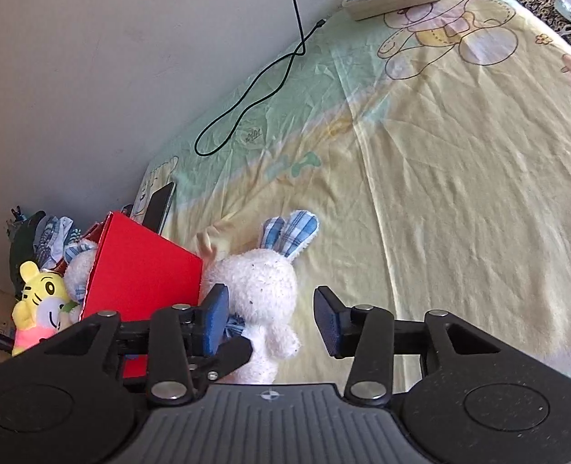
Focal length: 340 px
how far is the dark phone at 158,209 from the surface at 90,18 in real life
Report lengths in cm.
39 centimeters
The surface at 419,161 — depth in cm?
26 centimeters
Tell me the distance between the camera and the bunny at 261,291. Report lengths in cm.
24 centimeters
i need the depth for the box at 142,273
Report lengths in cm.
33 centimeters
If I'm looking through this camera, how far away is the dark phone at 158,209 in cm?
55 centimeters
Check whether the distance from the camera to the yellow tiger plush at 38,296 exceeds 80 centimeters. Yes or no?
No
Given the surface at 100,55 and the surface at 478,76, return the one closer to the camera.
The surface at 478,76
